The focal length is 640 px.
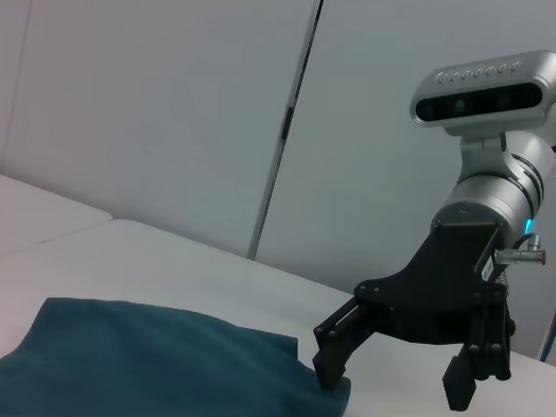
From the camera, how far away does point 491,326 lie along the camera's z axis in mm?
363

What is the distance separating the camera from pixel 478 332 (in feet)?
1.17

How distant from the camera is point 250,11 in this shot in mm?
811

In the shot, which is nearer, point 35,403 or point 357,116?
point 35,403

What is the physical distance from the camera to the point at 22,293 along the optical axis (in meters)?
0.57

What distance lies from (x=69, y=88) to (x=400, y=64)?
0.45m

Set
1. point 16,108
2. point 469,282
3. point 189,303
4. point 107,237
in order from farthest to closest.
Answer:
1. point 16,108
2. point 107,237
3. point 189,303
4. point 469,282

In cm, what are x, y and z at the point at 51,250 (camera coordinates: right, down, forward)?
(-24.2, 4.5, 69.2)

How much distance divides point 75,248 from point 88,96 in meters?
0.26

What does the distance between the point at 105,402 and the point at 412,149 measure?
0.50 meters

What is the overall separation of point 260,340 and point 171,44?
1.677 ft

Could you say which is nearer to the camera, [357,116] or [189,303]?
[189,303]

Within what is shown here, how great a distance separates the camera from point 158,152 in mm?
869

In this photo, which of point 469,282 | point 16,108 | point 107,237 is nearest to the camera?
point 469,282

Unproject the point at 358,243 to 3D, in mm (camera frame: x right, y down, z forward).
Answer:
(102, 45, 826)

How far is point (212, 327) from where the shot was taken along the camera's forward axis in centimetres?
45.5

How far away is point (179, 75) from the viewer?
0.85 meters

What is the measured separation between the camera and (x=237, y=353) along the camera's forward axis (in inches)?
17.26

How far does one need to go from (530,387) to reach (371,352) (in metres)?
0.17

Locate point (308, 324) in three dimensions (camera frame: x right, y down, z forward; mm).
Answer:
(32, 121, 679)

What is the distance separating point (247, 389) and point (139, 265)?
328 mm

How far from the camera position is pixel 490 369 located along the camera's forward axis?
0.35m
